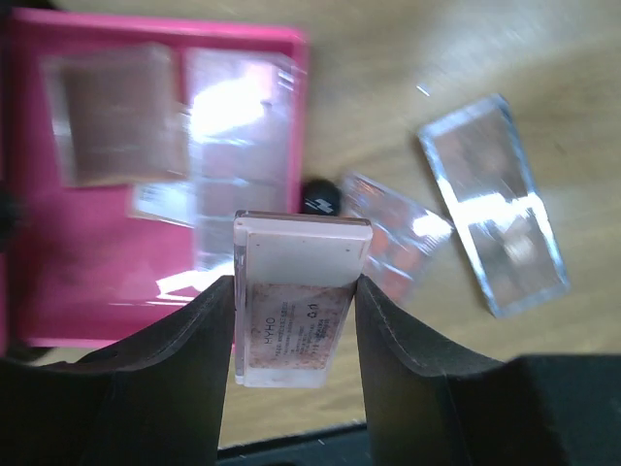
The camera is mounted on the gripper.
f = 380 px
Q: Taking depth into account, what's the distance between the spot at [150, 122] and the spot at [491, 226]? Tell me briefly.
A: approx 8.0 in
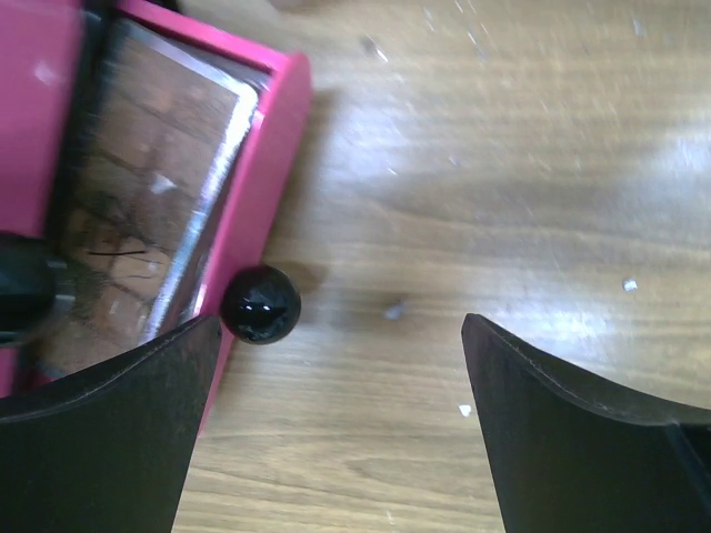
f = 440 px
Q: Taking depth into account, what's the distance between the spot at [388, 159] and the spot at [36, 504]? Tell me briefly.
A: approx 6.2 in
